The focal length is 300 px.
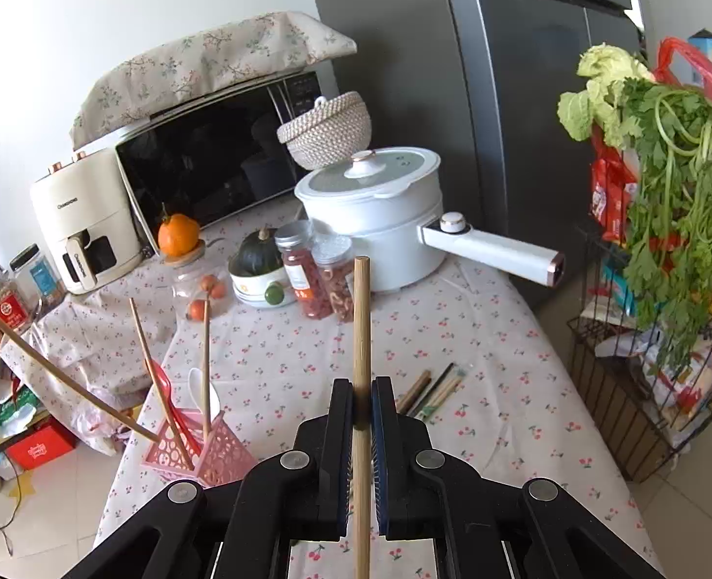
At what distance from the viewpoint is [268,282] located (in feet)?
1.88

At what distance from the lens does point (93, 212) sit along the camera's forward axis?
0.62m

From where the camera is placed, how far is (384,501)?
0.07 metres

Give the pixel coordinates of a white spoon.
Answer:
[197,386]

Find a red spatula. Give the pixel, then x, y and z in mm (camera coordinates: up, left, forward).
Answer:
(167, 390), at (-105, 197, 330)

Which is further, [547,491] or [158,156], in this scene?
[158,156]

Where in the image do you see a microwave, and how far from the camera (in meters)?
[214, 157], 0.665 meters

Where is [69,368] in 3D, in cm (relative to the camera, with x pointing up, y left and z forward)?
(-19.1, 70.0, 65.8)

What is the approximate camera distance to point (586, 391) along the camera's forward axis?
544mm

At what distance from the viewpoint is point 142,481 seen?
0.36 metres

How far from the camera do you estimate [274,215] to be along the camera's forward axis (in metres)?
0.82

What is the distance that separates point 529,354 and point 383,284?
248mm

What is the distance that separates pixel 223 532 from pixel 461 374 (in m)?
0.39

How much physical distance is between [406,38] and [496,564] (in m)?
0.84

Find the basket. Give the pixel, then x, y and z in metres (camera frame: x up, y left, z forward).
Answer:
[214,455], at (-0.155, 0.133, 0.295)

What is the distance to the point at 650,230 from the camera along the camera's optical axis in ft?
0.75

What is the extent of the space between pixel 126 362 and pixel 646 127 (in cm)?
99.1

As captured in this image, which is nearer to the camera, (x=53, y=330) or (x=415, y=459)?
(x=415, y=459)

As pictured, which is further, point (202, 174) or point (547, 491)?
point (202, 174)

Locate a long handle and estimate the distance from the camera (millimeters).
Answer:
[493,250], 433 millimeters

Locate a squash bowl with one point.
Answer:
[258,274]

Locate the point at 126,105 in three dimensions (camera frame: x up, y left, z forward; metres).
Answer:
(0.336, 0.423, 0.499)

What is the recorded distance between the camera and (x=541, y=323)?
2.751 feet
